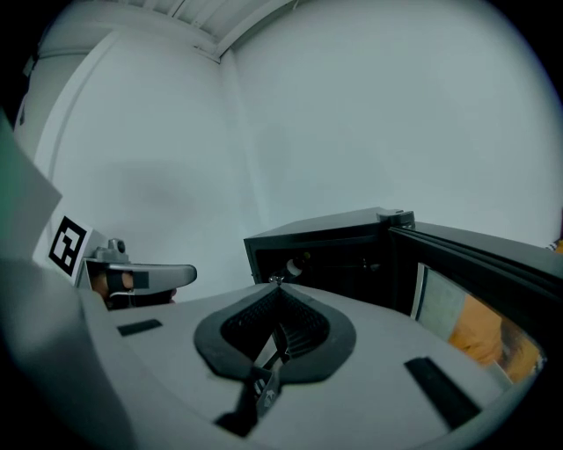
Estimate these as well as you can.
Between pixel 363,163 and pixel 259,128, the lens is nearest to pixel 363,163.
Between pixel 341,242 and pixel 388,206, the lens is nearest to pixel 341,242.
Between pixel 200,231 and pixel 352,147, the lens is nearest to pixel 352,147.
The estimated depth of pixel 391,192 from the camera is 41.7cm.
The vector from pixel 352,147 to pixel 200,231 has a length of 77.7cm.
